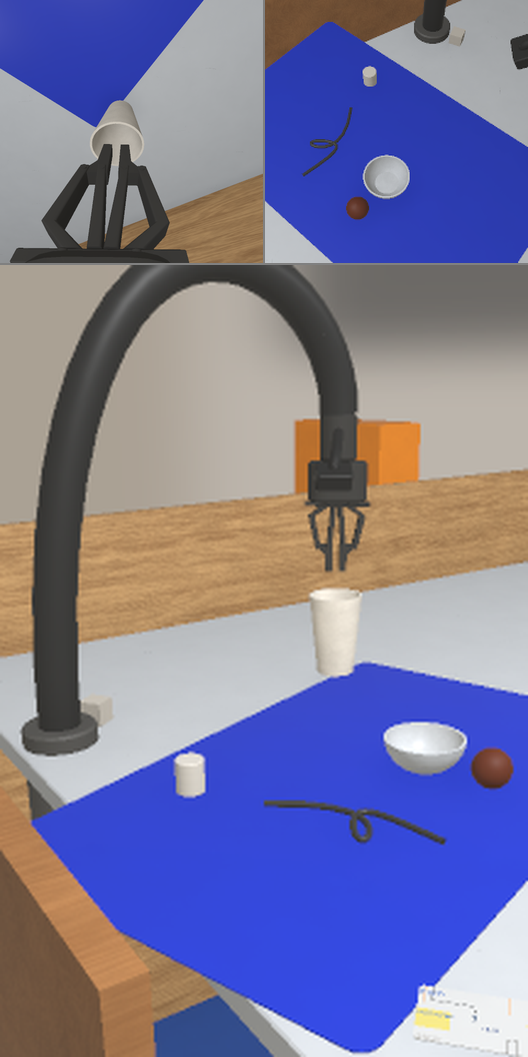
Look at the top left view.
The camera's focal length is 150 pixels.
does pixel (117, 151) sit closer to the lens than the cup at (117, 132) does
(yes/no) yes
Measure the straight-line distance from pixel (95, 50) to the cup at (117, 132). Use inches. 5.9 in
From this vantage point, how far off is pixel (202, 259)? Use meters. 0.354 m
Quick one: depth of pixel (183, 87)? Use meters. 0.284 m
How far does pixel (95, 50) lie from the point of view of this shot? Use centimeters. 24.5 cm
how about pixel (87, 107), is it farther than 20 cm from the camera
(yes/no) yes
